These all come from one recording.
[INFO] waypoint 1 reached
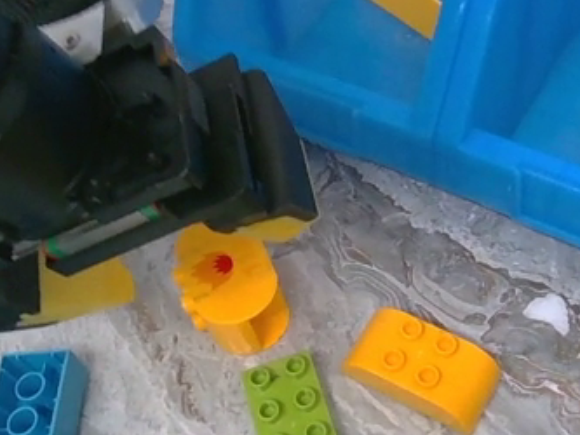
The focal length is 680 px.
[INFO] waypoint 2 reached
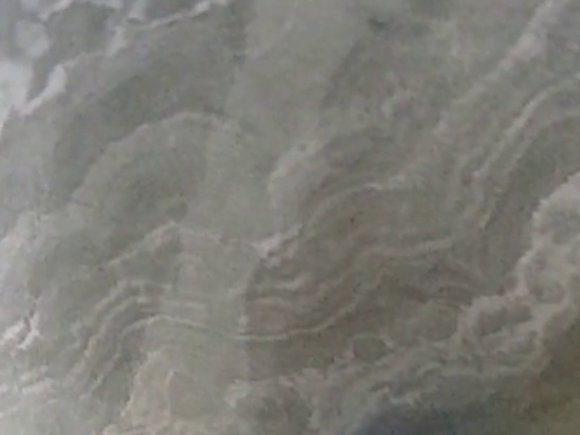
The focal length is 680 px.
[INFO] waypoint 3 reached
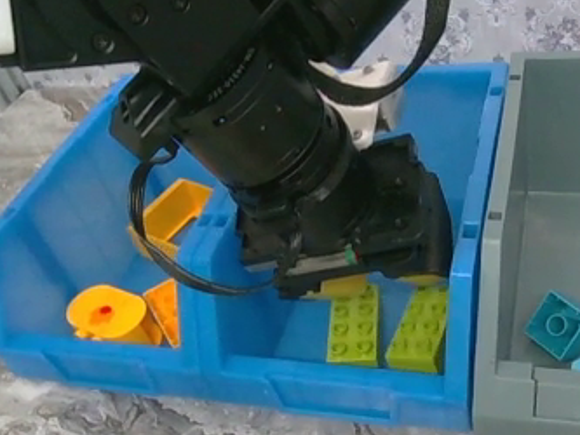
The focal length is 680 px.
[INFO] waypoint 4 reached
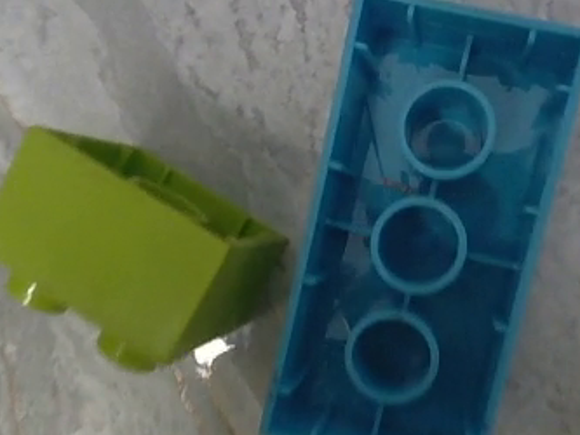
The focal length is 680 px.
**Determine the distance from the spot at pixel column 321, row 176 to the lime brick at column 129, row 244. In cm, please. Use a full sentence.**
The distance separating the spot at pixel column 321, row 176 and the lime brick at column 129, row 244 is roughly 2.7cm.

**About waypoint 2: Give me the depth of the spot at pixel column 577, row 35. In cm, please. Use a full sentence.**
The camera is separated from the spot at pixel column 577, row 35 by 6.9cm.

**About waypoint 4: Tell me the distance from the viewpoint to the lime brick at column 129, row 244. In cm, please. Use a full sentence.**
The camera is separated from the lime brick at column 129, row 244 by 9.1cm.

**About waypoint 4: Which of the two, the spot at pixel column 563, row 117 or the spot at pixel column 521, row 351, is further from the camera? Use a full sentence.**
Between the spot at pixel column 563, row 117 and the spot at pixel column 521, row 351, the one lying at greater depth is the spot at pixel column 521, row 351.

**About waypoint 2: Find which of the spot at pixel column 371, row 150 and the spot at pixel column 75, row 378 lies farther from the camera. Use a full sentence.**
Of the spot at pixel column 371, row 150 and the spot at pixel column 75, row 378, the more distant from the viewpoint is the spot at pixel column 75, row 378.

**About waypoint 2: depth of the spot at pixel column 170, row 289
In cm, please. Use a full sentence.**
The z-distance from the camera to the spot at pixel column 170, row 289 is 9.3cm.

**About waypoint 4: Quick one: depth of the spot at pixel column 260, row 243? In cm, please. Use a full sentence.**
Measured from the camera, the spot at pixel column 260, row 243 is 10.4cm away.

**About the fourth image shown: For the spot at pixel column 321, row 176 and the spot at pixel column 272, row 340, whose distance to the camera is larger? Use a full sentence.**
Of the spot at pixel column 321, row 176 and the spot at pixel column 272, row 340, the more distant from the viewpoint is the spot at pixel column 272, row 340.

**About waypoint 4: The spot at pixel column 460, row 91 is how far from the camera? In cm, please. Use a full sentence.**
The spot at pixel column 460, row 91 sits 9.1cm from the camera.

